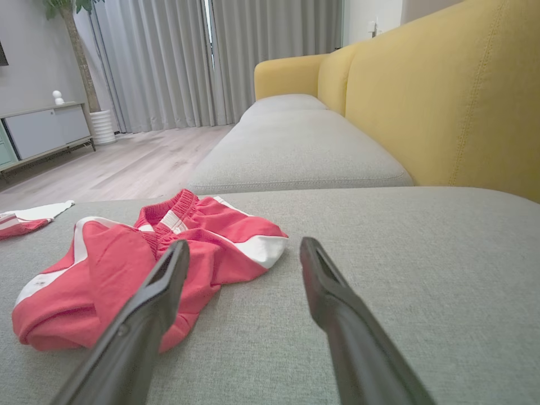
Distance from camera to point [32, 68]: does it exceed 1.1 meters? Yes or no?
Answer: Yes
Which is farther out, point [59, 136] or point [229, 171]?
Answer: point [59, 136]
Compare point [355, 250] with point [85, 55]: which one is closer to the camera?
Answer: point [355, 250]
From this vantage point, how far off is point [133, 138]? (in meters) Digits only.
Answer: 3.43
What's the camera's distance to point [135, 21]? (in meters) Digits only.
Answer: 3.35
